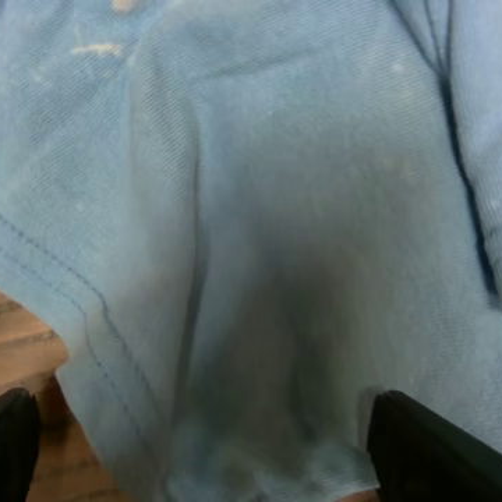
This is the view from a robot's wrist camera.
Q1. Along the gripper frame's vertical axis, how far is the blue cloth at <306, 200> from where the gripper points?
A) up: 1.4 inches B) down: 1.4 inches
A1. A

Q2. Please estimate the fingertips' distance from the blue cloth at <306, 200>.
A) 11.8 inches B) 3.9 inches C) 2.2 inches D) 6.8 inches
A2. C

